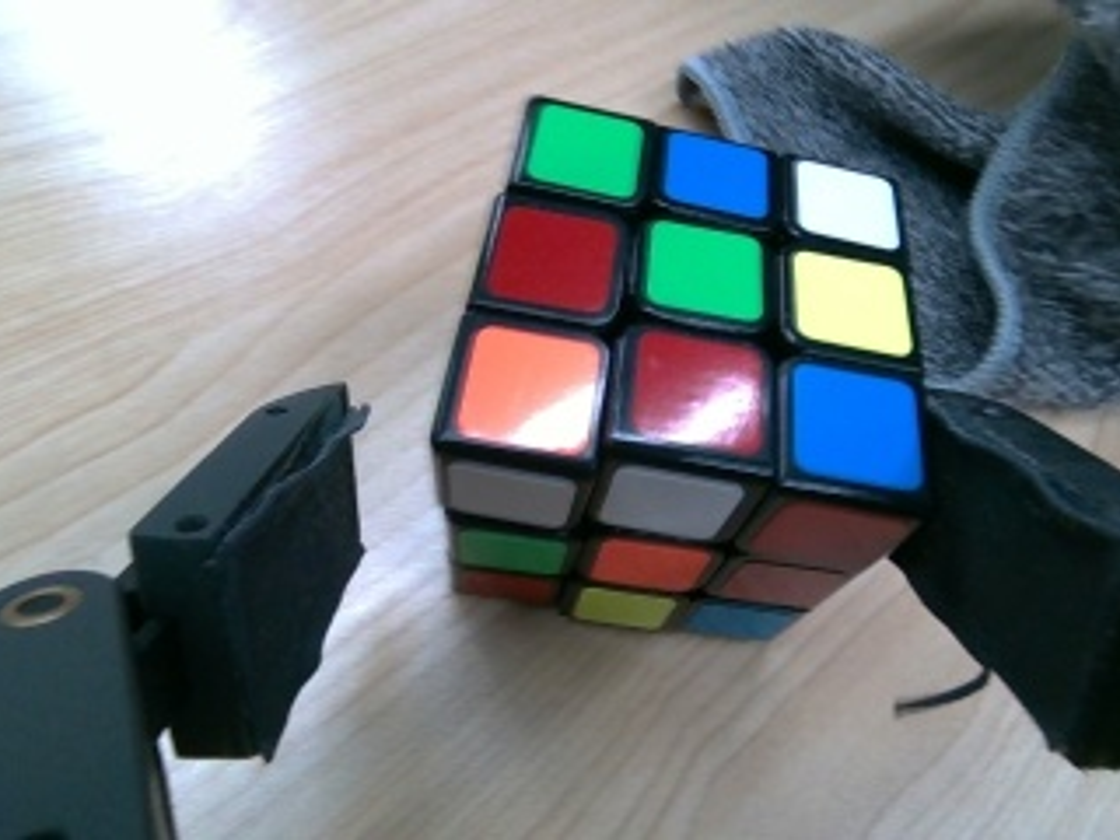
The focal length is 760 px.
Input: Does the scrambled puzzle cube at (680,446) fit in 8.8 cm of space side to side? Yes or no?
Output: Yes
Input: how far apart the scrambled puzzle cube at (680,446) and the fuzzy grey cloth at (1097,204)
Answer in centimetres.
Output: 15.5
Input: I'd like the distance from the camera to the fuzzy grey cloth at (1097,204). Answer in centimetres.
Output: 16.9
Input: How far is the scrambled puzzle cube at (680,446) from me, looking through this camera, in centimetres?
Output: 7.3
